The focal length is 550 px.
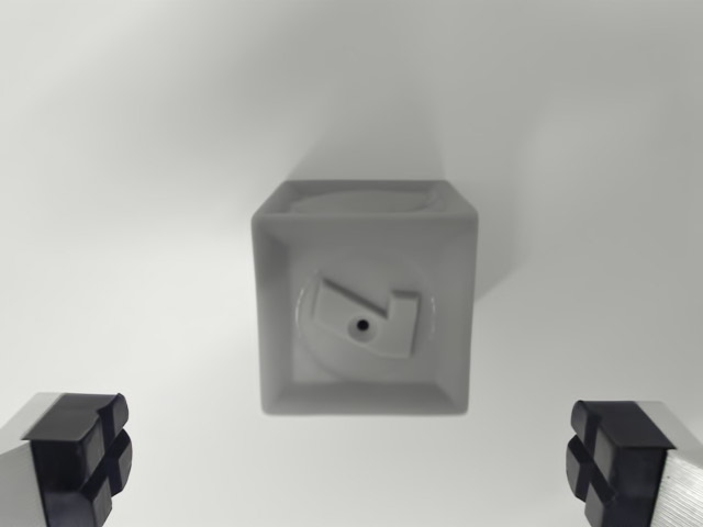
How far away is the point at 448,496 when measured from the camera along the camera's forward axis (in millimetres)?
216

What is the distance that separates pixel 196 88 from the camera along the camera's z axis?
0.173 metres

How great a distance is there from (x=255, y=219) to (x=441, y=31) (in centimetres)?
8.4

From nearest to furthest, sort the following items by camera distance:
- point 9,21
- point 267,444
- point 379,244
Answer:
point 379,244, point 9,21, point 267,444

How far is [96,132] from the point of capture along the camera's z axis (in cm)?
17.7

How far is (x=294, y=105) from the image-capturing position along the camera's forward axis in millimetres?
174

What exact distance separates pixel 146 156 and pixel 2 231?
5.7cm

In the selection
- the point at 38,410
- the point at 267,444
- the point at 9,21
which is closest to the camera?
the point at 38,410

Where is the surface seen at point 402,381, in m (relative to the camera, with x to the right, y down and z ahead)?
(0.011, 0.031, 0.147)

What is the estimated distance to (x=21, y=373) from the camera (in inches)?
8.01

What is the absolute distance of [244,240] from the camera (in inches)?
7.36

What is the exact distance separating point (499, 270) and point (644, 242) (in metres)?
0.048

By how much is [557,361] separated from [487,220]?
5.8 cm

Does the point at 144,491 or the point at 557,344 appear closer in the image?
the point at 557,344

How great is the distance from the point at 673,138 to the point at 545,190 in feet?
0.135

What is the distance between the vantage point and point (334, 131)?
17.6 centimetres

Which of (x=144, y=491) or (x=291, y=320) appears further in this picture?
(x=144, y=491)

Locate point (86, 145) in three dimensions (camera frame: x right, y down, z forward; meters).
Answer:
(-0.087, -0.038, 0.178)

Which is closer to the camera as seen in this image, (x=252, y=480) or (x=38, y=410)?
(x=38, y=410)

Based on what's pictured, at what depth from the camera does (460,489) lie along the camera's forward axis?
21.5 centimetres

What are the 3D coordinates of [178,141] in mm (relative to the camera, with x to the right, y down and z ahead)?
(-58, -39, 177)

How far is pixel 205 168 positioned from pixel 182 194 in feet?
0.039

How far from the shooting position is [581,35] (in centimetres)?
16.6
